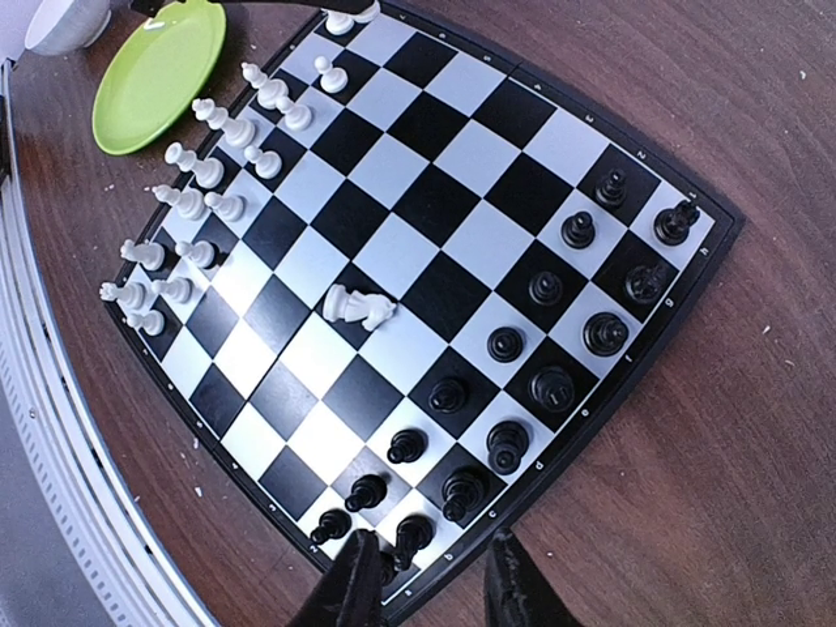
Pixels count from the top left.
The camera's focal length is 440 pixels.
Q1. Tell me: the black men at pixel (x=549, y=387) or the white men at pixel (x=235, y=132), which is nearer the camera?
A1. the black men

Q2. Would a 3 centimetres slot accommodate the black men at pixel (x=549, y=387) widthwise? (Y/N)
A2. Y

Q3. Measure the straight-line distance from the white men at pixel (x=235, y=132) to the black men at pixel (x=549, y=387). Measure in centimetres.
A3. 21.8 centimetres

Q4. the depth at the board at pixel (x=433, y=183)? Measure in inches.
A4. 8.3 inches

